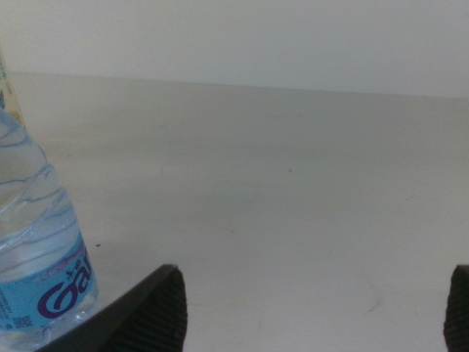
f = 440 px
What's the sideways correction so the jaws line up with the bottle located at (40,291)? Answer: 14.1 centimeters to the left, more or less.
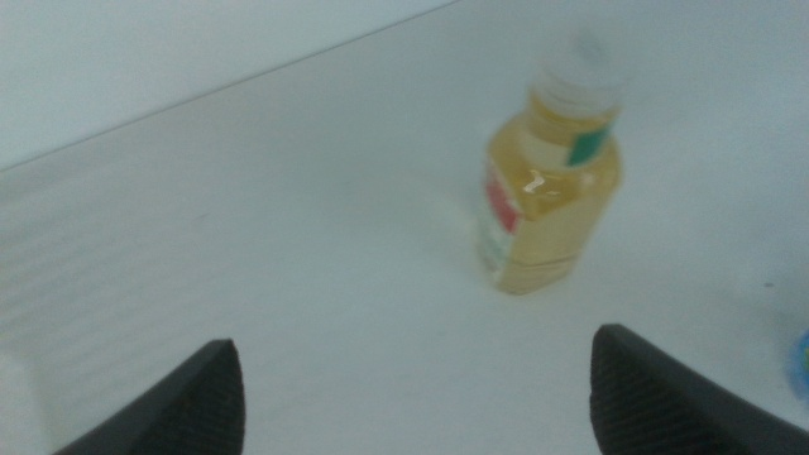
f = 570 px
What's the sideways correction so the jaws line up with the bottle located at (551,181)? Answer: 6.8 centimeters to the right, more or less.
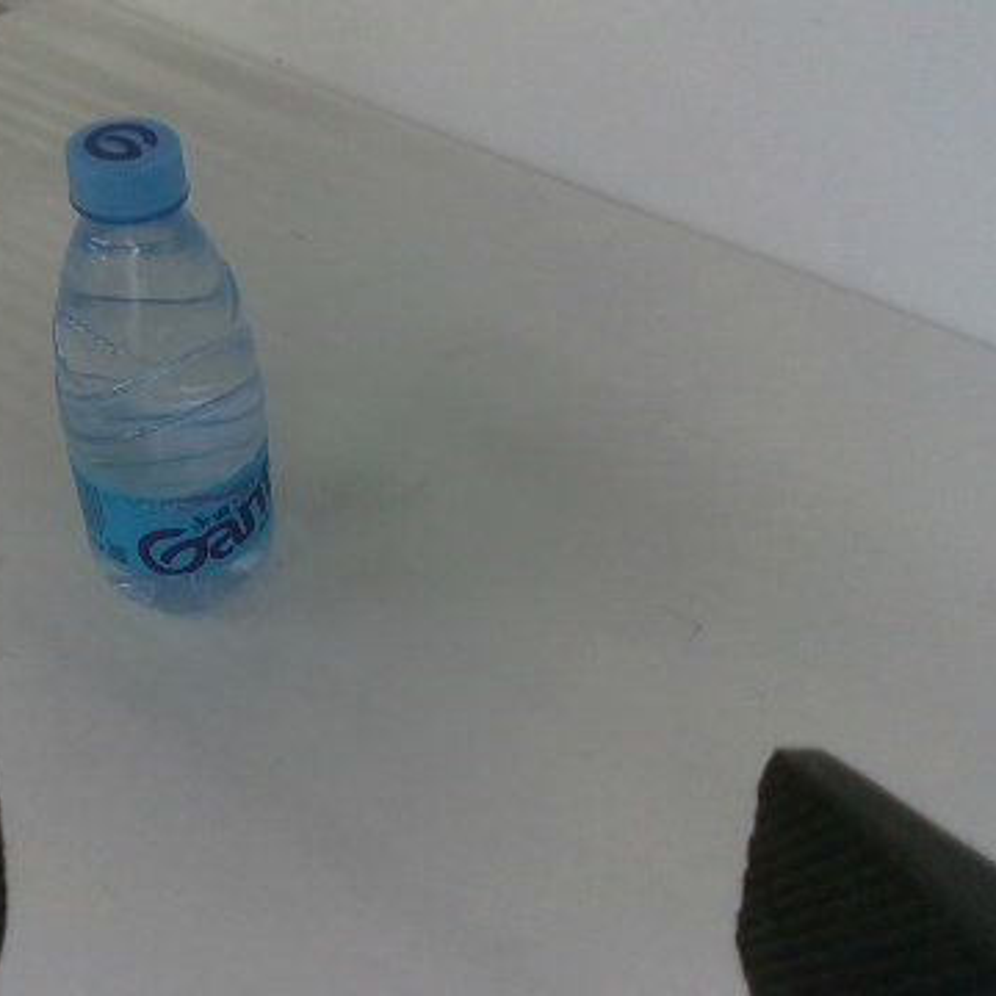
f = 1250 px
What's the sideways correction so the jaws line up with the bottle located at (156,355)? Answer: 5.2 centimeters to the left, more or less.
